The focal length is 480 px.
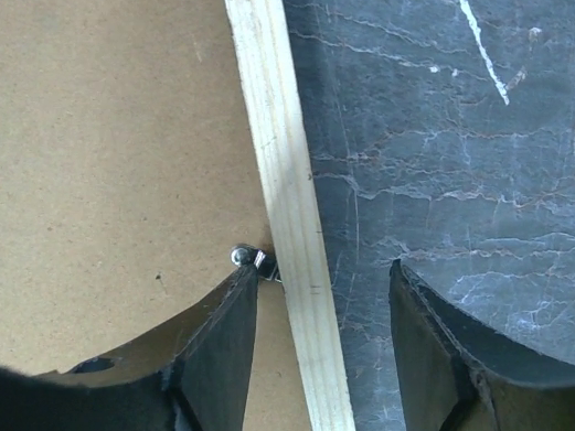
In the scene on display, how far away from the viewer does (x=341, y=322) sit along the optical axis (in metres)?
0.172

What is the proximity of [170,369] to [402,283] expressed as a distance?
0.220 feet

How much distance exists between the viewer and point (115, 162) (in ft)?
0.503

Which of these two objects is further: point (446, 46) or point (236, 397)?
point (446, 46)

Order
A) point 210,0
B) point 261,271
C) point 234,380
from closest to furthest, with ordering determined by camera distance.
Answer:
1. point 234,380
2. point 210,0
3. point 261,271

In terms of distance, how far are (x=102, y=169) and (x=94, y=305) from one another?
0.047 meters

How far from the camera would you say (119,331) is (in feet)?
0.553

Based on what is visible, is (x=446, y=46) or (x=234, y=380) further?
(x=446, y=46)

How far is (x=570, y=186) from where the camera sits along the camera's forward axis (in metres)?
0.160

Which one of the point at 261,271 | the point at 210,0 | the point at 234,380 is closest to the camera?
the point at 234,380

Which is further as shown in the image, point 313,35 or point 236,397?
point 313,35

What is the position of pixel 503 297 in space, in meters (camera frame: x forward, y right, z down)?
(0.171, 0.081, 0.030)

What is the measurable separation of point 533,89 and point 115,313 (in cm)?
15.9

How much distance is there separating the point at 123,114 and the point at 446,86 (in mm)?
102

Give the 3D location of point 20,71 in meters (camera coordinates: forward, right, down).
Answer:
(0.146, -0.077, -0.042)

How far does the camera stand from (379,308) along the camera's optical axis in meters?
0.171

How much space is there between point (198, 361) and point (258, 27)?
98 mm

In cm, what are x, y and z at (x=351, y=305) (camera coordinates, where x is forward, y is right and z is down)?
(17.0, 2.3, 3.3)

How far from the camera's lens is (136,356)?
80 millimetres

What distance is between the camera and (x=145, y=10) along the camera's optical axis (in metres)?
0.142

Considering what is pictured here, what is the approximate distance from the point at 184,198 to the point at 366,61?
72mm

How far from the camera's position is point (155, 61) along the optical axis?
0.146 m

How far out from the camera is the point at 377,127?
0.154 meters
